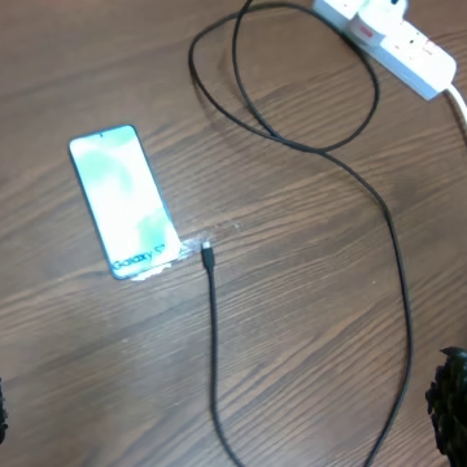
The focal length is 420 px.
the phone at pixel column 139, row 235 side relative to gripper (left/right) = Left.
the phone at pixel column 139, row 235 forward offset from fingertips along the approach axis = 32.4 centimeters.
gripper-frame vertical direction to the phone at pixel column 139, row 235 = Down.
